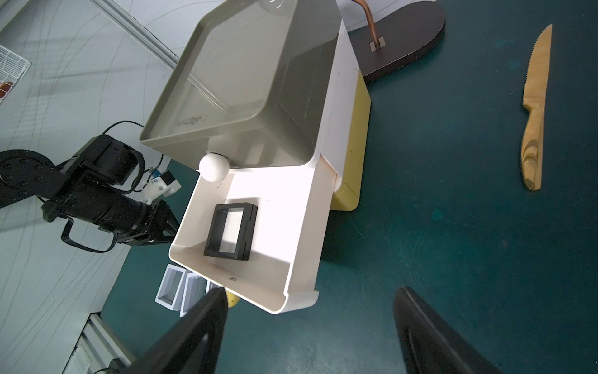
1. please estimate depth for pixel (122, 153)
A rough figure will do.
0.36 meters
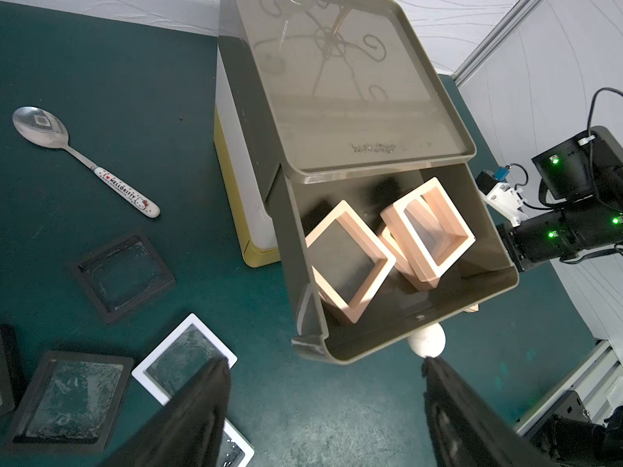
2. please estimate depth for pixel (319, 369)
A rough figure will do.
0.33 meters
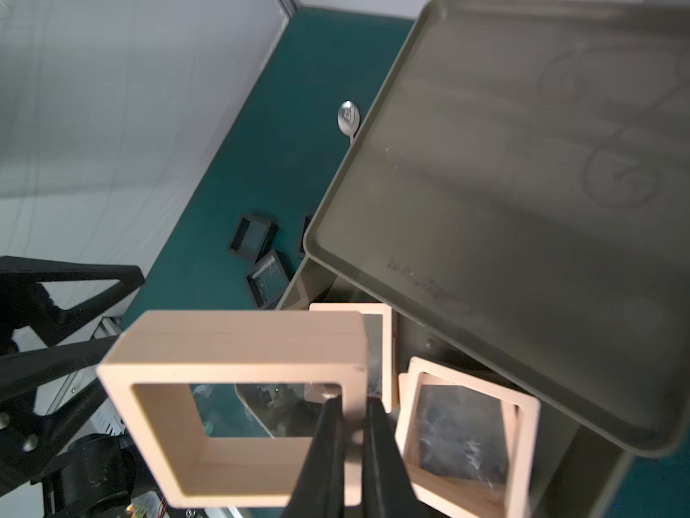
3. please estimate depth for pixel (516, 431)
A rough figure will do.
0.18 meters
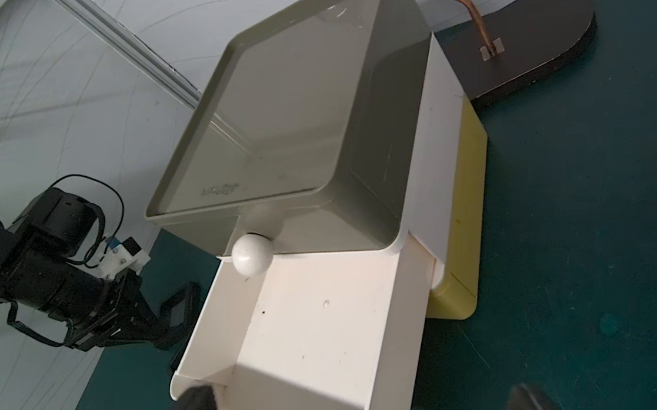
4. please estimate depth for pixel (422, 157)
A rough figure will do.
0.29 meters
